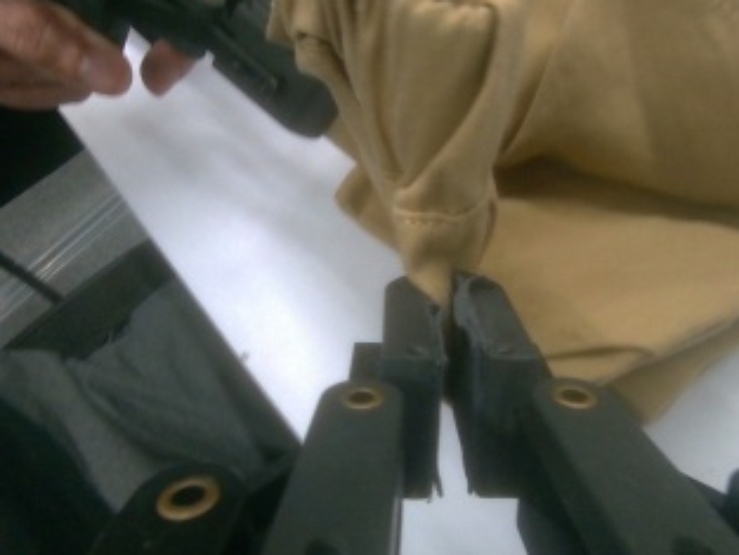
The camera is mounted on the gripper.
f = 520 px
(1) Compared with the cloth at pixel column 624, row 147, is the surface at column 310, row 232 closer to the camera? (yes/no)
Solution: No
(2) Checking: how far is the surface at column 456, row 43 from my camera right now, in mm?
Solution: About 80 mm
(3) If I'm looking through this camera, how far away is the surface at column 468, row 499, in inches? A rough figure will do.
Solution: About 5 in
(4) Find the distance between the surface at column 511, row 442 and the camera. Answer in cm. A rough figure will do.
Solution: About 7 cm
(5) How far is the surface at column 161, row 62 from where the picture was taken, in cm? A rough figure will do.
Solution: About 18 cm
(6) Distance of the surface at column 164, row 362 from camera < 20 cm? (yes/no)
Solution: No
